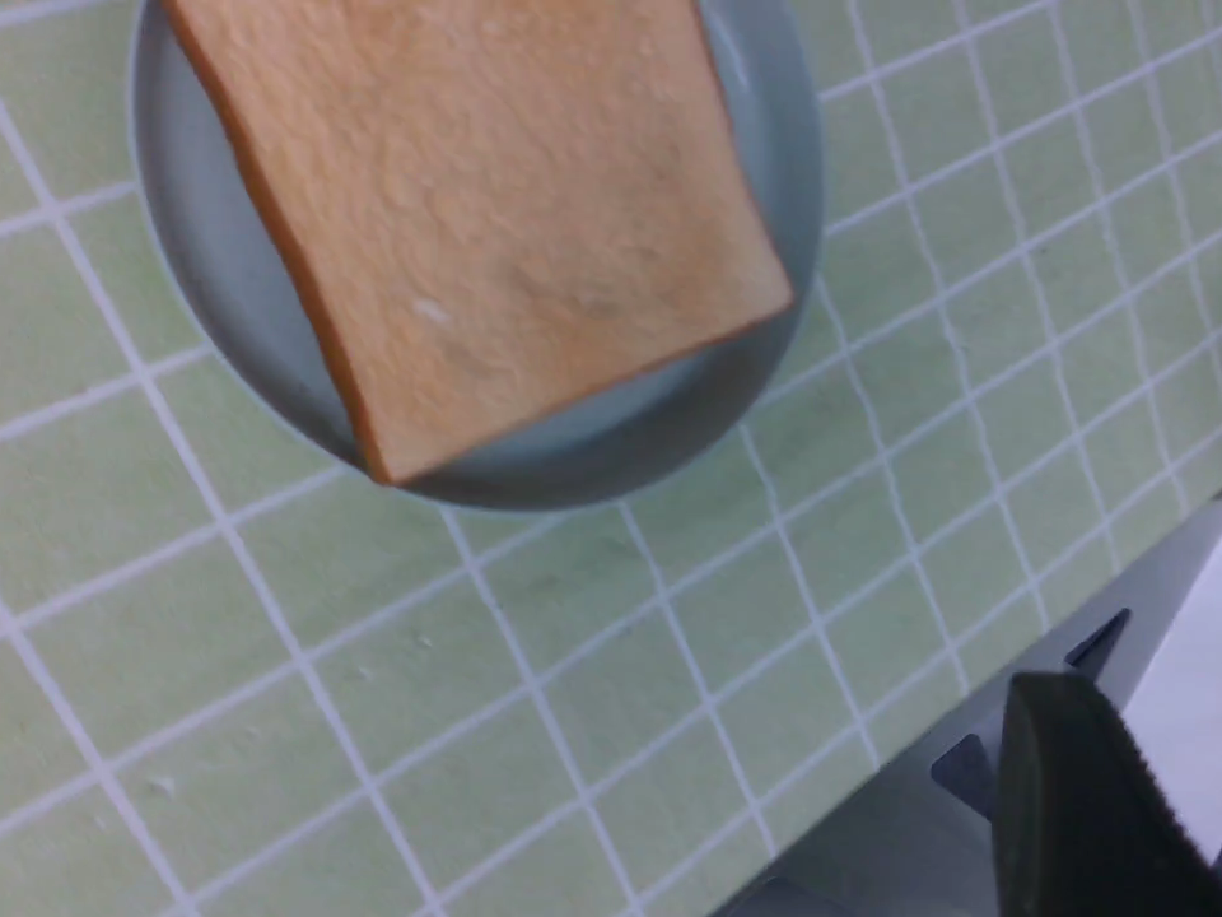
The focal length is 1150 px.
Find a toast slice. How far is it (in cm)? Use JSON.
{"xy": [486, 157], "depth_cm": 26.4}
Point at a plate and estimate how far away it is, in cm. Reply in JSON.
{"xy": [621, 437], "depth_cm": 33.2}
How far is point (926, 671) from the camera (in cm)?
41.0
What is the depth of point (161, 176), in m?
0.256
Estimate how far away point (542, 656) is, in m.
0.323
